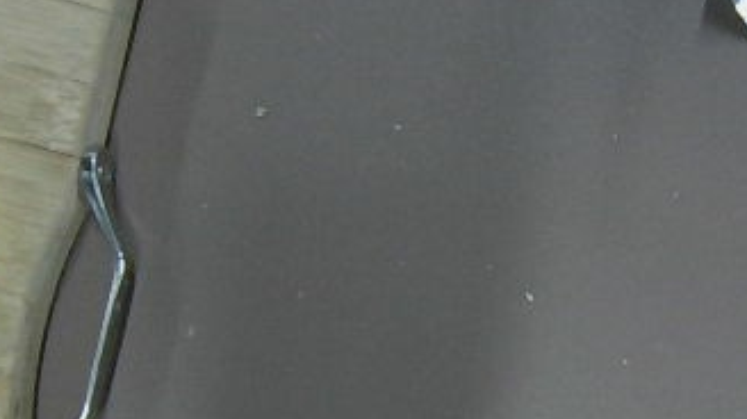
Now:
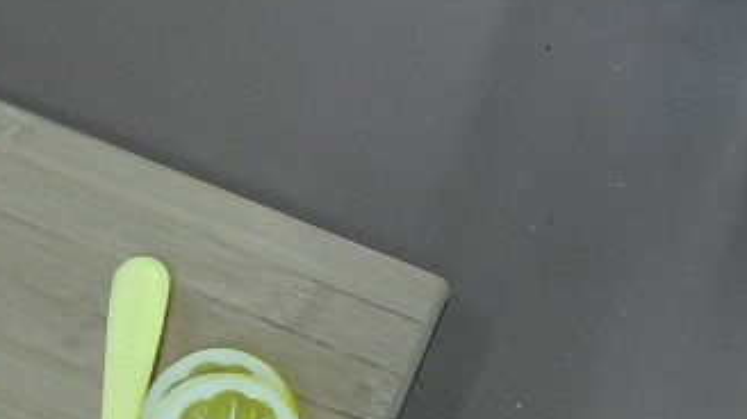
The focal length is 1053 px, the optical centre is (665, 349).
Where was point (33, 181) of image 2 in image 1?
out of view
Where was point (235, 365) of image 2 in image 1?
out of view
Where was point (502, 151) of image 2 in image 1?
out of view
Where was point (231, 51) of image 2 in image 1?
out of view
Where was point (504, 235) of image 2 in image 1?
out of view
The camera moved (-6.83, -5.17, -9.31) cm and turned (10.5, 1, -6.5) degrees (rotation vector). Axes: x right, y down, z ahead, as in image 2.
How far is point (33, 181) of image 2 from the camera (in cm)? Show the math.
Same point in image 1: out of view, so can't triangulate
Depth by eye ≈ 41.9 cm
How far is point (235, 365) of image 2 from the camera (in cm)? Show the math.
Same point in image 1: out of view, so can't triangulate
Depth by eye ≈ 40.6 cm
